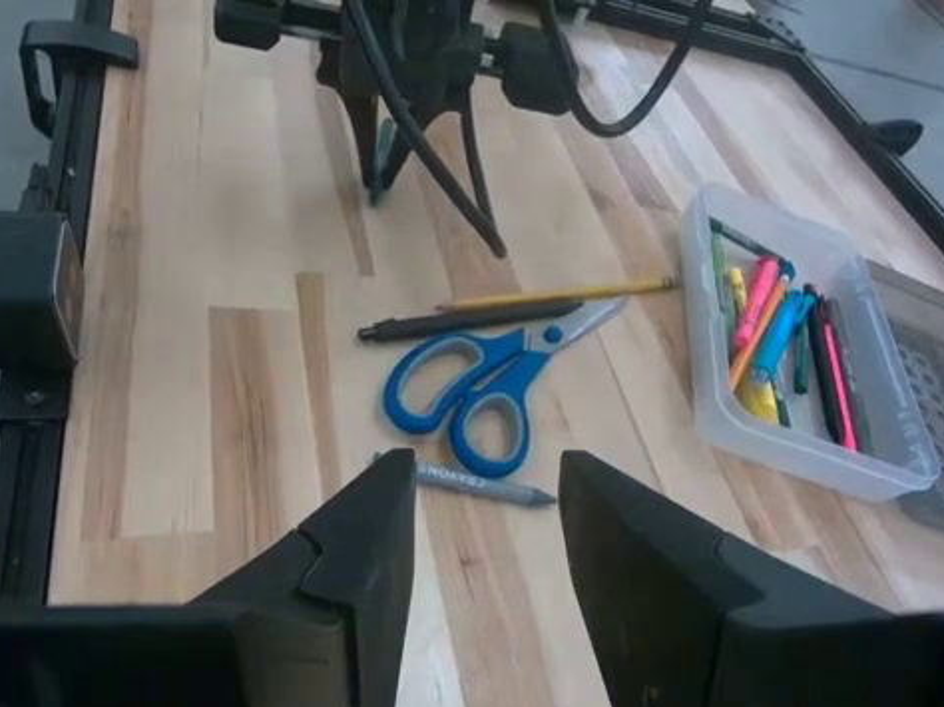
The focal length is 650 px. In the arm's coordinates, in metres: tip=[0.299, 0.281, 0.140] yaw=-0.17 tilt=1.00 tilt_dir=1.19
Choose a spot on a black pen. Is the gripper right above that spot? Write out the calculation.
Black pen: pixel (427, 323)
Where the gripper would land: (315, 653)
Offset right in the image ≈ 0.041 m
Offset up in the image ≈ 0.162 m
Image right, in the arm's axes = (cos(yaw), sin(yaw)) = (cos(-0.17), sin(-0.17)) = (0.986, -0.169)
Image up, in the arm's axes = (-sin(yaw), cos(yaw)) = (0.169, 0.986)
Move = offset right · image right + offset up · image up = 0.041 · (0.986, -0.169) + 0.162 · (0.169, 0.986) = (0.068, 0.153) m
Goal = tip + move = (0.299, 0.281) + (0.068, 0.153) = (0.367, 0.434) m
Length of the move = √(0.068² + 0.153²) = 0.167 m
Lined up (within 0.02 m)? 0.167 ≥ 0.02, so no
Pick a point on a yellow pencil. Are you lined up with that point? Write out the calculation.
Yellow pencil: pixel (552, 295)
Where the gripper would land: (315, 653)
Offset right in the image ≈ 0.121 m
Offset up in the image ≈ 0.206 m
Image right, in the arm's axes = (cos(yaw), sin(yaw)) = (cos(-0.17), sin(-0.17)) = (0.986, -0.169)
Image up, in the arm's axes = (-sin(yaw), cos(yaw)) = (0.169, 0.986)
Move = offset right · image right + offset up · image up = 0.121 · (0.986, -0.169) + 0.206 · (0.169, 0.986) = (0.154, 0.183) m
Goal = tip + move = (0.299, 0.281) + (0.154, 0.183) = (0.453, 0.464) m
Length of the move = √(0.154² + 0.183²) = 0.239 m
Lined up (within 0.02 m)? 0.239 ≥ 0.02, so no
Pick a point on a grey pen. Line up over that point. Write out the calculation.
Grey pen: pixel (467, 480)
Where the gripper would land: (315, 653)
Offset right in the image ≈ 0.061 m
Offset up in the image ≈ 0.076 m
Image right, in the arm's axes = (cos(yaw), sin(yaw)) = (cos(-0.17), sin(-0.17)) = (0.986, -0.169)
Image up, in the arm's axes = (-sin(yaw), cos(yaw)) = (0.169, 0.986)
Move = offset right · image right + offset up · image up = 0.061 · (0.986, -0.169) + 0.076 · (0.169, 0.986) = (0.073, 0.065) m
Goal = tip + move = (0.299, 0.281) + (0.073, 0.065) = (0.372, 0.346) m
Length of the move = √(0.073² + 0.065²) = 0.098 m
Lined up already (within 0.02 m)? 0.098 ≥ 0.02, so no
